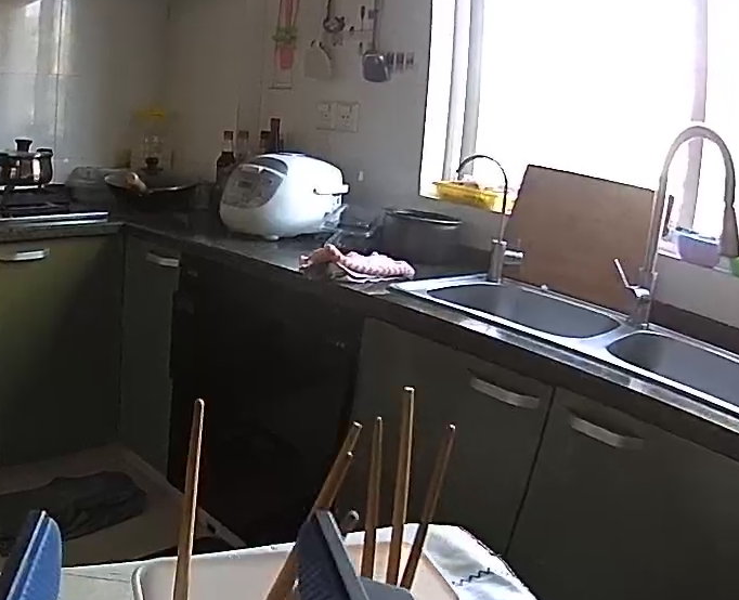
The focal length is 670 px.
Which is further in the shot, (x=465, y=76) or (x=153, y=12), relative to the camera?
(x=153, y=12)

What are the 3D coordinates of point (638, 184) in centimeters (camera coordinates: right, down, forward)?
(61.7, -26.1, 140.3)

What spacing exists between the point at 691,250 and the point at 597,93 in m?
0.467

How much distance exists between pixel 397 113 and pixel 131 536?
136.2cm

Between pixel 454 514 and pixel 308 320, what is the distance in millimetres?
478

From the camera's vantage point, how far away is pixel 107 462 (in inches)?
74.24

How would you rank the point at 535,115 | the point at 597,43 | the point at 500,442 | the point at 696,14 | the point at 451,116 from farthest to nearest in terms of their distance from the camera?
the point at 451,116 > the point at 535,115 > the point at 597,43 > the point at 696,14 > the point at 500,442

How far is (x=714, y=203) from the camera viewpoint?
1407 millimetres

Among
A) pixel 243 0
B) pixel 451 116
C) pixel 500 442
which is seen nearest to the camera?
pixel 500 442

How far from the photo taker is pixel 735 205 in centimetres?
106.8

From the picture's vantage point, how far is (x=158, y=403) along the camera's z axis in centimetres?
175.2

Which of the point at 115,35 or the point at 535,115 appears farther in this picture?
the point at 115,35

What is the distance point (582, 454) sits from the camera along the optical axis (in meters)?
0.965

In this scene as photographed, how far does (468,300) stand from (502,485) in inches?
17.89

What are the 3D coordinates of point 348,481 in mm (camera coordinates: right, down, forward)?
(-34, 358, 1299)

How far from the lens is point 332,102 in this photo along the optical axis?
1954 mm

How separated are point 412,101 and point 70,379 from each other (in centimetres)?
124.1

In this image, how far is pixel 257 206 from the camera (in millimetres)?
1617

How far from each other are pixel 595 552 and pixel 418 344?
1.513 ft

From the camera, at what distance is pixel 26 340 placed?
1611 millimetres

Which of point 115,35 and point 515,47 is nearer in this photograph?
point 515,47

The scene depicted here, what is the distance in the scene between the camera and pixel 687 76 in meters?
1.407

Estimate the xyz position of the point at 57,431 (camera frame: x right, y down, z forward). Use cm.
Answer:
(-89.1, 37.9, 175.0)
